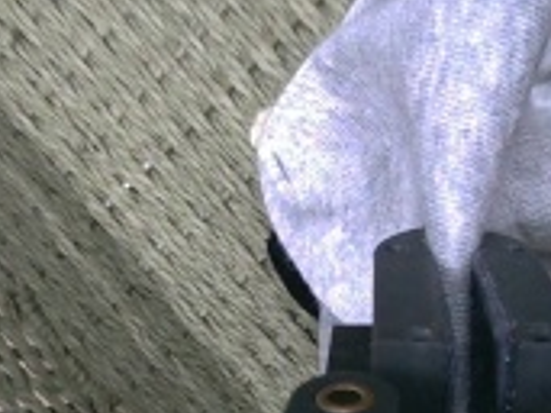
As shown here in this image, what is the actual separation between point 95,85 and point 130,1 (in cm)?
3.2

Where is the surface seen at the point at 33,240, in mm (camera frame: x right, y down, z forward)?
(-83, 12, 261)

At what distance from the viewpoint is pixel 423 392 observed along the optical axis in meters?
0.07

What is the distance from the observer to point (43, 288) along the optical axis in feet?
0.85

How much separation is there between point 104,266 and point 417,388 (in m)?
0.19

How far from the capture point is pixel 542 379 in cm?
7.2

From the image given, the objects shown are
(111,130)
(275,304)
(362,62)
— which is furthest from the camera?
(111,130)

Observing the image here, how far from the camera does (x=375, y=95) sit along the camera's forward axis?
13.9 centimetres

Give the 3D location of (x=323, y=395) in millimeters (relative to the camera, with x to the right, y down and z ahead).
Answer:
(5, 20, 72)

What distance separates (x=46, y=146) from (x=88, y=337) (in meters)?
0.07

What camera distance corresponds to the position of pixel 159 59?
10.00 inches

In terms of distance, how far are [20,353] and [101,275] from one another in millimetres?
35

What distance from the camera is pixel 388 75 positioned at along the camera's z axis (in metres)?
0.13

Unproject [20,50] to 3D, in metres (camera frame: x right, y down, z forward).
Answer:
(-0.089, -0.055, 0.270)

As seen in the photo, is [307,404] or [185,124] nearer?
[307,404]

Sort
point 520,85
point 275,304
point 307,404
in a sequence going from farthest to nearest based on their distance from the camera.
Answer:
1. point 275,304
2. point 520,85
3. point 307,404

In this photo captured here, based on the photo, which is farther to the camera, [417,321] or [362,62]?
[362,62]

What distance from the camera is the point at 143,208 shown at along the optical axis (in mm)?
251

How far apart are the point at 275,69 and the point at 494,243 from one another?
153 mm

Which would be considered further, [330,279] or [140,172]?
[140,172]

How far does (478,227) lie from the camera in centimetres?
9.6

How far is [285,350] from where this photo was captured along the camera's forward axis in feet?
0.76

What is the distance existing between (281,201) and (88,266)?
0.12 meters
